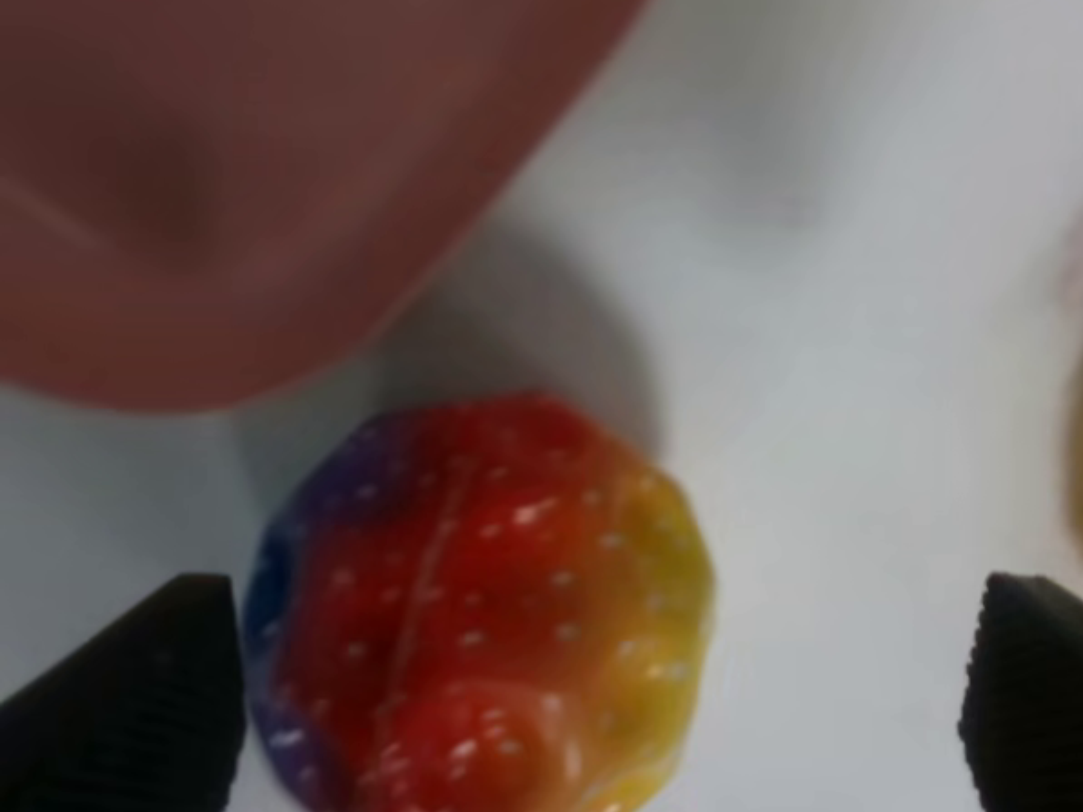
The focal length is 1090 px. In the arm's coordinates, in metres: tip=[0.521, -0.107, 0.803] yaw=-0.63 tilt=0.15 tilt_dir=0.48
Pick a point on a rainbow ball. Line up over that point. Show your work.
Rainbow ball: at (476, 607)
Spot straight below the gripper: (608, 615)
Offset right in the image ≈ -0.015 m
Offset up in the image ≈ 0.002 m
Image right, in the arm's axes = (cos(yaw), sin(yaw)) = (cos(-0.63), sin(-0.63)) = (0.808, -0.589)
Image up, in the arm's axes = (-sin(yaw), cos(yaw)) = (0.589, 0.808)
Move = offset right · image right + offset up · image up = -0.015 · (0.808, -0.589) + 0.002 · (0.589, 0.808) = (-0.011, 0.010) m
Target = tip + move = (0.521, -0.107) + (-0.011, 0.010) = (0.510, -0.097) m
Length of the move = √((-0.011)² + 0.010²) = 0.015 m
Lined up to begin with (within 0.02 m)? 0.015 < 0.02, so yes
